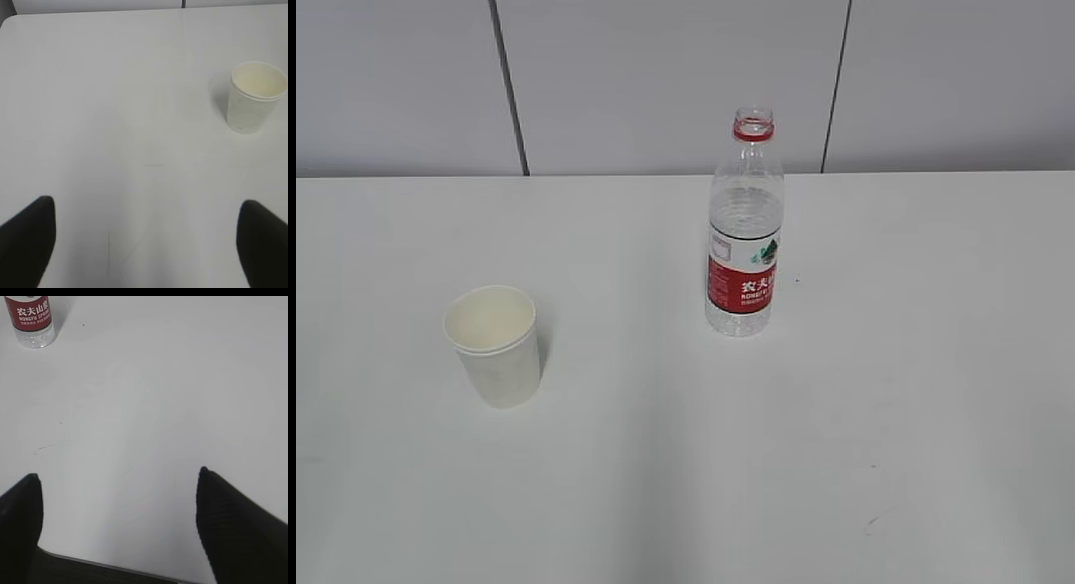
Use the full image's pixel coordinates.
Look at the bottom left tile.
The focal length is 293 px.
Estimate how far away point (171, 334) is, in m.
0.53
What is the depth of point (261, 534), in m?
0.07
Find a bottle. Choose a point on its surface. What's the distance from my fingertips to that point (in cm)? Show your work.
Where the fingertips would meet: at (120, 490), depth ≈ 12.1 cm
Bottle: at (31, 319), depth ≈ 45.6 cm
Forward = object depth − fingertip depth = 45.6 − 12.1 = 33.5 cm
Right of the fingertips ≈ -13.9 cm
Down from the fingertips ≈ -19.4 cm
Straight-line distance = √(forward² + right² + down²) = √(33.5² + (-13.9)² + (-19.4)²) = 41.1 cm
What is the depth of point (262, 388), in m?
0.46
